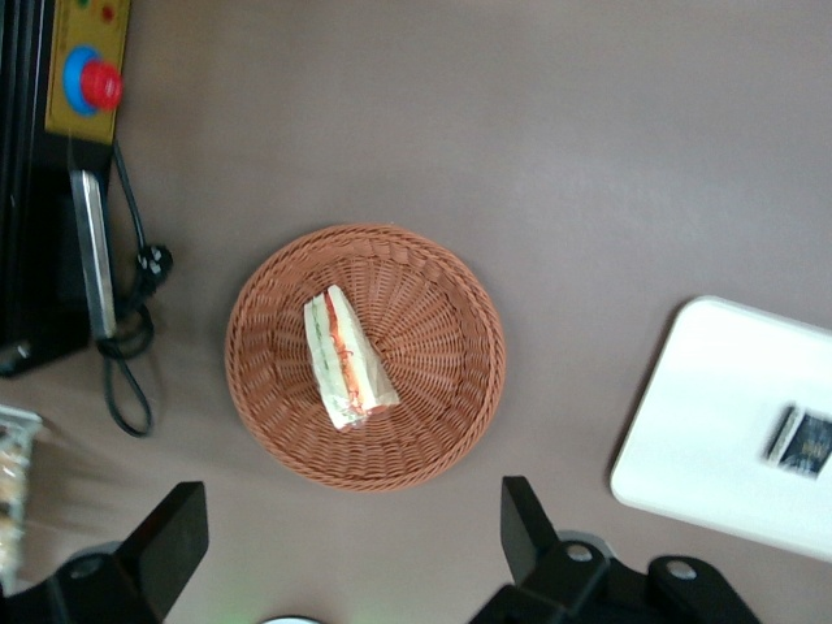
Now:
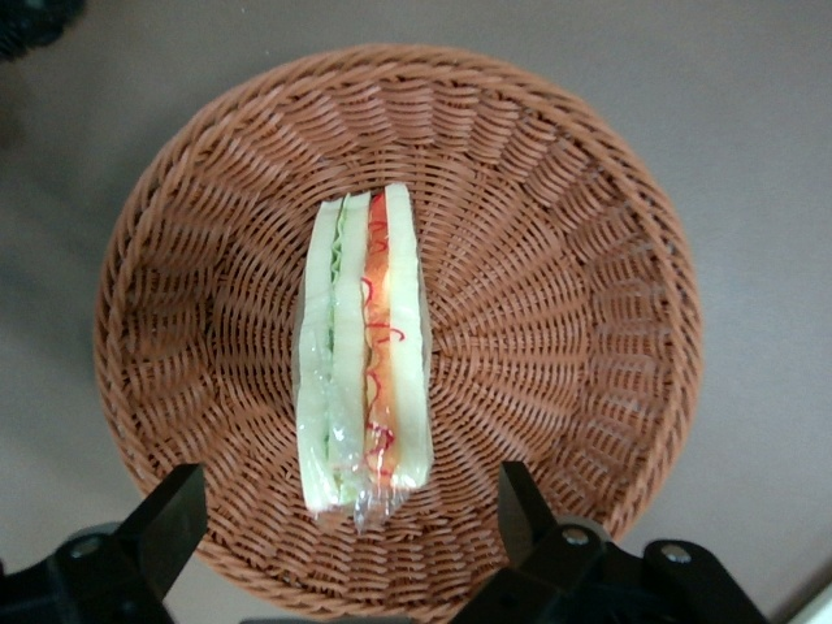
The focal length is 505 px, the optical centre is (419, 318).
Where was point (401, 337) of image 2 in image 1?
[351, 353]
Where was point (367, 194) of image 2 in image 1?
[322, 294]
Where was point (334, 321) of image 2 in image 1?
[325, 356]
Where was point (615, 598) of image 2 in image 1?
on the gripper
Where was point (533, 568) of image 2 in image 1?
on the gripper
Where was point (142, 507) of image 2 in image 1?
on the gripper
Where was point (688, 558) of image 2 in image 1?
on the gripper
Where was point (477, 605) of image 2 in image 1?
on the gripper
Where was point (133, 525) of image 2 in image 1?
on the gripper
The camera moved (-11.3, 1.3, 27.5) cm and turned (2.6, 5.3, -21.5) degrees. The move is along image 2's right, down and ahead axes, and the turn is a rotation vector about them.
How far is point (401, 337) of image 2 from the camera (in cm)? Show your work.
In image 1: (351, 353)
Lens distortion: small
Without the rotation = (351, 353) rotated by (-2.6, -5.3, 21.5) degrees = (291, 340)
Shift in x = 291 - 401 = -110 px
Pixels from centre = 291 - 419 = -128 px
Depth = (focal length · move right - pixels from centre · move ahead) / shift = (505 · (-11.3) - (-128) · 27.5) / (-110) = (-5706.5 - (-3520)) / (-110) = -2186.5 / (-110) = 19.9 cm
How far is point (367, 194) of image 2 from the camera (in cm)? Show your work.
In image 1: (322, 294)
Lens distortion: small
Without the rotation = (322, 294) rotated by (-2.6, -5.3, 21.5) degrees = (286, 273)
Shift in x = 286 - 367 = -81 px
Pixels from centre = 286 - 419 = -133 px
Depth = (focal length · move right - pixels from centre · move ahead) / shift = (505 · (-11.3) - (-133) · 27.5) / (-81) = (-5706.5 - (-3657.5)) / (-81) = -2049 / (-81) = 25.3 cm
